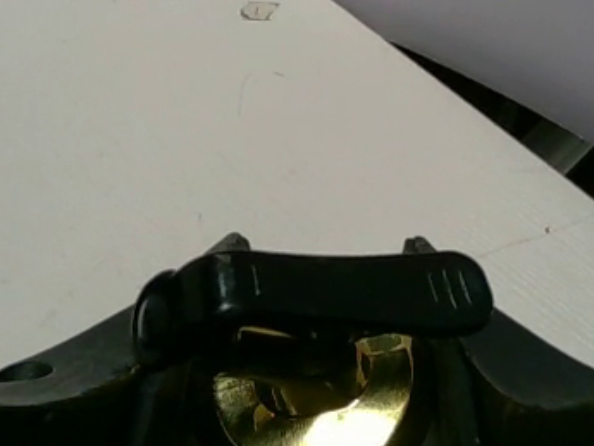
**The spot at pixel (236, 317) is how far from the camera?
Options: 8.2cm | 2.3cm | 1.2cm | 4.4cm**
8.2cm

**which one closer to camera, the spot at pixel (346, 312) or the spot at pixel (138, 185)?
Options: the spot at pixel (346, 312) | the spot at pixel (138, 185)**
the spot at pixel (346, 312)

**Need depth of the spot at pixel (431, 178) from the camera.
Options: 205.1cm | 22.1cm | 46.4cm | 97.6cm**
46.4cm

